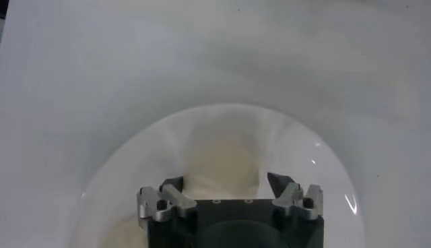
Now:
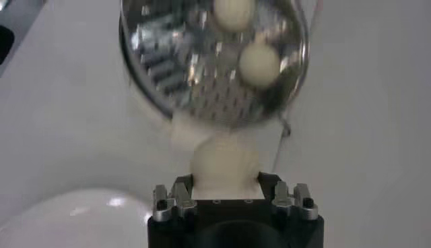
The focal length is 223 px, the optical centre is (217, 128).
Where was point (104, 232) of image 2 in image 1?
[243, 182]
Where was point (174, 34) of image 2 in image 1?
out of view
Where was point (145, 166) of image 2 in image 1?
[286, 67]
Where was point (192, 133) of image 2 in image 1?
out of view
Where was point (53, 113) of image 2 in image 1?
out of view
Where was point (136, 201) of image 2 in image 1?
[287, 125]
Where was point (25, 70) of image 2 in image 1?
out of view
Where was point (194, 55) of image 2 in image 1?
out of view
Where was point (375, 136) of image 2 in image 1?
out of view
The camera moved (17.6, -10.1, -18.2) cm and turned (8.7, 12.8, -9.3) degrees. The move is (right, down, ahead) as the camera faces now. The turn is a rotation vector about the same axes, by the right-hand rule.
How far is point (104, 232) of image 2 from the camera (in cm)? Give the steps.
Match in image 1: (243, 182)
Lens distortion: small
Without the rotation = (243, 182) rotated by (-8.7, -12.8, 9.3) degrees = (181, 219)
Disparity in x = 181 - 104 = 77 px
Pixels from centre = 181 - 217 = -36 px
Depth = (focal length * move right - pixels from centre * move ahead) / disparity = (223 * 17.6 - (-36) * (-18.2)) / 77 = (3924.8 - 655.2) / 77 = 3269.6 / 77 = 42.5 cm
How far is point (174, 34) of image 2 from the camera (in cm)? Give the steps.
Match in image 1: out of view, so can't triangulate
Estimated depth: about 35.6 cm
